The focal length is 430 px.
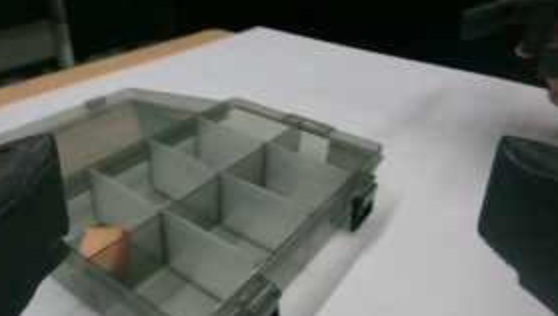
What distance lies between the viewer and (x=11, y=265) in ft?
0.221

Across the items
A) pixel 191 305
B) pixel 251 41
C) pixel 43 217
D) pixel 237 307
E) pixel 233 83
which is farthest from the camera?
pixel 251 41

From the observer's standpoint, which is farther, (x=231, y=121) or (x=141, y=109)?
(x=141, y=109)

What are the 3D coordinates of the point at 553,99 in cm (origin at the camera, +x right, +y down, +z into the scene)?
(24.2, -5.2, 40.8)

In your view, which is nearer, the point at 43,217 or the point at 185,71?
the point at 43,217

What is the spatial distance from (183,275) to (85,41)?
232.7 cm

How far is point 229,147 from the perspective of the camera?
0.313m

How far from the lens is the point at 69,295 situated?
0.215 m

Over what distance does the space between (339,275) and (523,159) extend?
0.595 ft

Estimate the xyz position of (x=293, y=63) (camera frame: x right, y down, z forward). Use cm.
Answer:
(1.7, -12.7, 58.6)

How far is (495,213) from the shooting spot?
86 millimetres

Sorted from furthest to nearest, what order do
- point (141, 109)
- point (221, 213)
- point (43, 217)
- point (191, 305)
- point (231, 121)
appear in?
point (141, 109) → point (231, 121) → point (221, 213) → point (191, 305) → point (43, 217)

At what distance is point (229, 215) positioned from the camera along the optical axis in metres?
0.266

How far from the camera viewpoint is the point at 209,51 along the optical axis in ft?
2.009

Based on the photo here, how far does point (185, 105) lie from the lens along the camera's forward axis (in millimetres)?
391

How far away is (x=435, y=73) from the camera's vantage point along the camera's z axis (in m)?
0.580

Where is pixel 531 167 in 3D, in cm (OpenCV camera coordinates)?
(4.4, 0.2, 7.9)

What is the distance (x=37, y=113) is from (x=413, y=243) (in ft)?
1.164

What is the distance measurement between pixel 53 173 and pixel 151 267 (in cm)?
16.0

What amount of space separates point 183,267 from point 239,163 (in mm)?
74

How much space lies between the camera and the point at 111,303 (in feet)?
0.609

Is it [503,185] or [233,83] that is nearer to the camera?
[503,185]

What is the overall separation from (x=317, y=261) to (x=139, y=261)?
0.103 m
